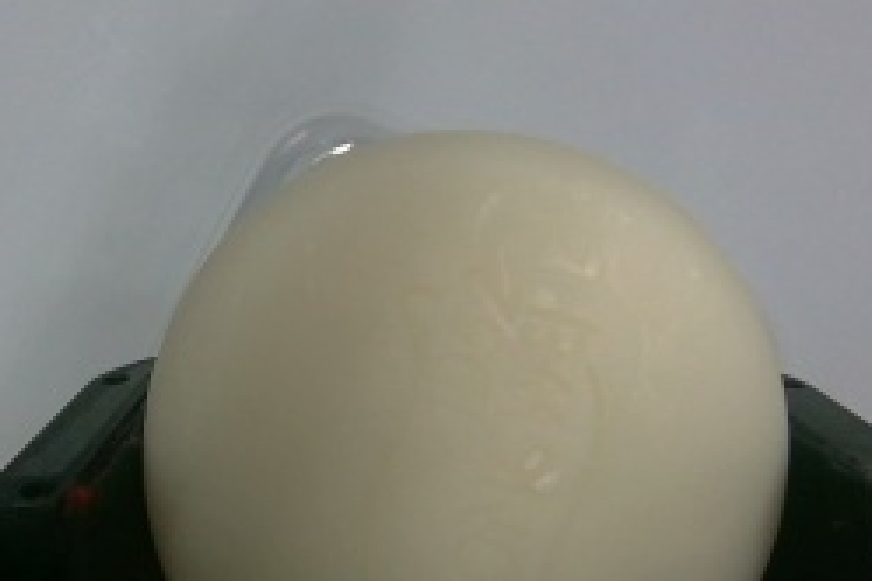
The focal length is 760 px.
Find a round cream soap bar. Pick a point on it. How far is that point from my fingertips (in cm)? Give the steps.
Where the fingertips would meet: pixel (440, 428), depth ≈ 11.2 cm
Round cream soap bar: pixel (467, 435), depth ≈ 6.8 cm
Forward = object depth - fingertip depth = 6.8 - 11.2 = -4.4 cm
Right of the fingertips ≈ -0.2 cm
Down from the fingertips ≈ -0.2 cm
Total distance = √(forward² + right² + down²) = √((-4.4)² + (-0.2)² + (-0.2)²) = 4.4 cm
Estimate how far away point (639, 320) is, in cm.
6.9
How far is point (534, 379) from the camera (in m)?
0.068
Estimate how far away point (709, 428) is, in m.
0.071
